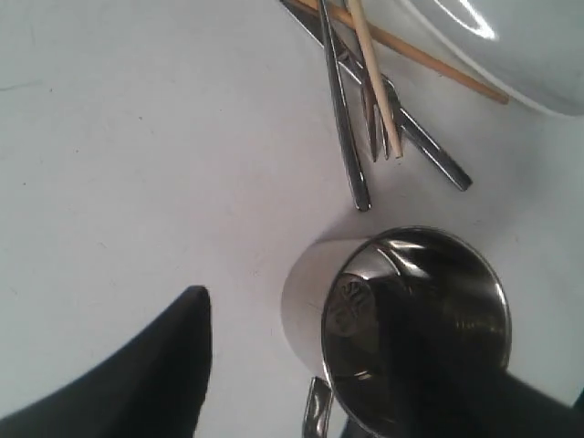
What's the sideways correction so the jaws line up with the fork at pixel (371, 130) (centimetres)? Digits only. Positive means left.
-4.5
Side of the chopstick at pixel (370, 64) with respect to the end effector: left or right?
right
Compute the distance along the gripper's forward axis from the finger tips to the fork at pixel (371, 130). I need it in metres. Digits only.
0.160
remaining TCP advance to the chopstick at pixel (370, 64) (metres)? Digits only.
0.164
